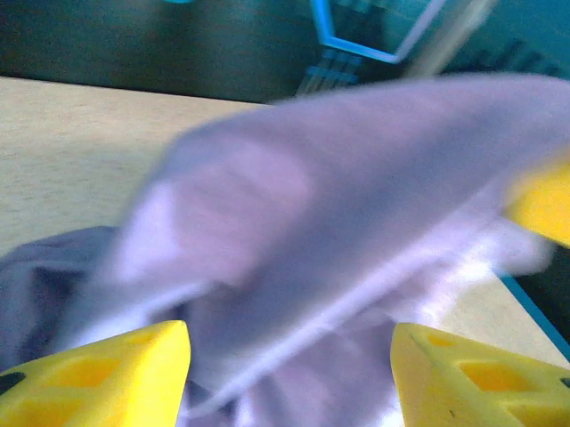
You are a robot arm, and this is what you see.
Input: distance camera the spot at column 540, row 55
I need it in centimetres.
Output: about 62.2 cm
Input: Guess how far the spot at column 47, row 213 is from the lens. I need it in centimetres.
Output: about 35.2 cm
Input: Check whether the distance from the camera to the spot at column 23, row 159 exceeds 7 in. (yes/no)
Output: yes
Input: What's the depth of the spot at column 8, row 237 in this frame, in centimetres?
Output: about 32.0 cm
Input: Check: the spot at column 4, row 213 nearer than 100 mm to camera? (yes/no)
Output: no
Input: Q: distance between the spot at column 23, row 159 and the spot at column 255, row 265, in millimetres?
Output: about 369 mm
